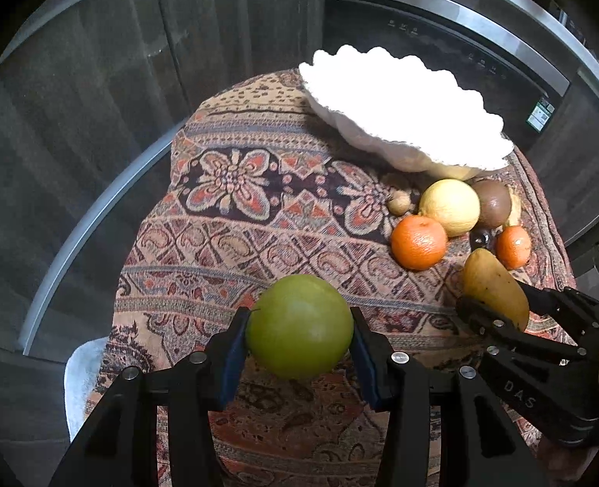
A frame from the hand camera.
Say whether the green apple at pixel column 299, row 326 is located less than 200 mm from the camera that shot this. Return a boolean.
true
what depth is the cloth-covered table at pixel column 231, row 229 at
200 mm
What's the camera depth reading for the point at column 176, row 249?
188 mm
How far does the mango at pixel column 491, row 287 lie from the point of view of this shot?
123 mm
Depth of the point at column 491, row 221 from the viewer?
183 mm
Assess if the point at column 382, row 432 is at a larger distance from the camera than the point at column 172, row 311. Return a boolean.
false
